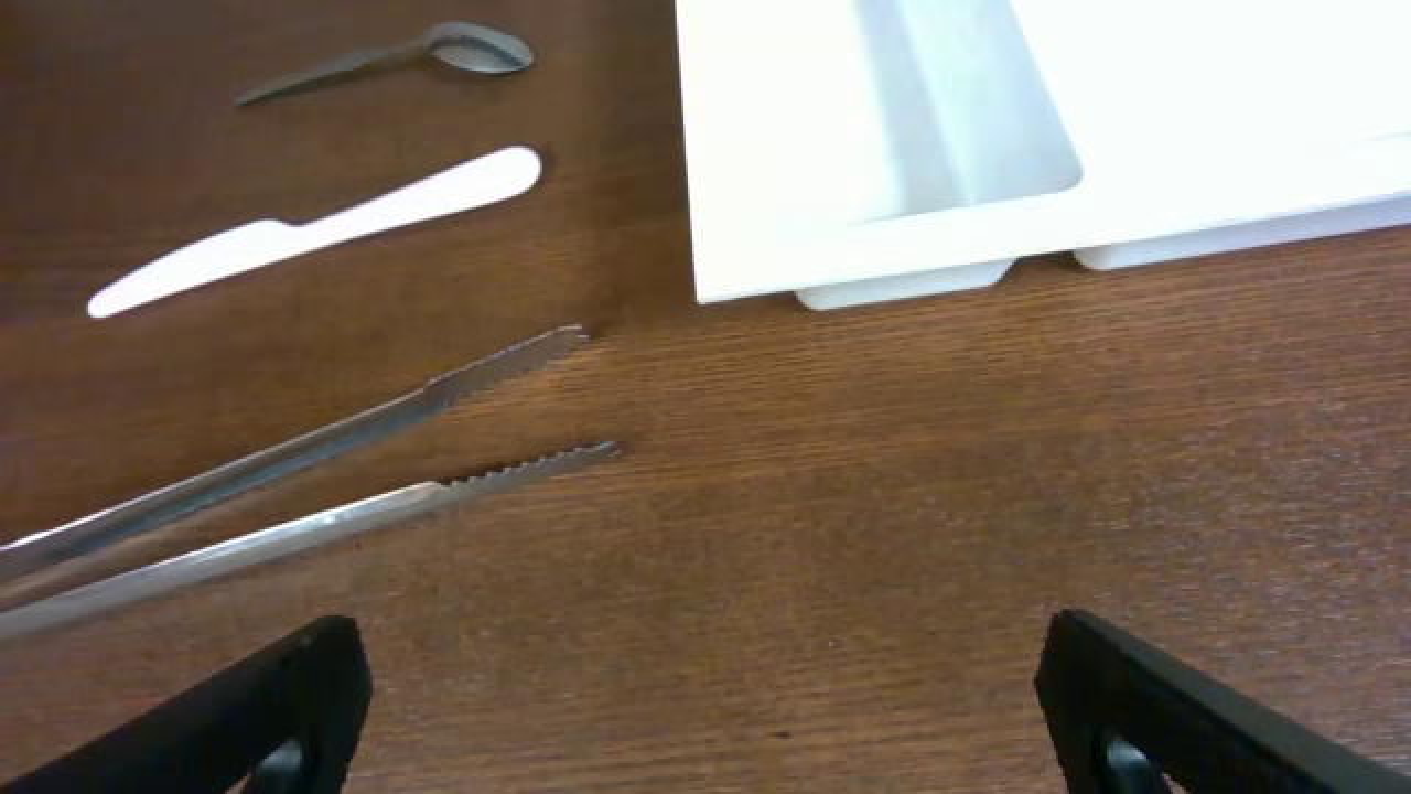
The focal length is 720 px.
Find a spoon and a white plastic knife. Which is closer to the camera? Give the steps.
Spoon: pixel (481, 51), depth ≈ 28.8 cm
White plastic knife: pixel (488, 179), depth ≈ 25.6 cm
Depths: 25.6 < 28.8
Closer: white plastic knife
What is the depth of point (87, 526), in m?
0.218
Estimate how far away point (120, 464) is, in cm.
22.8
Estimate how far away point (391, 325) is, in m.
0.235
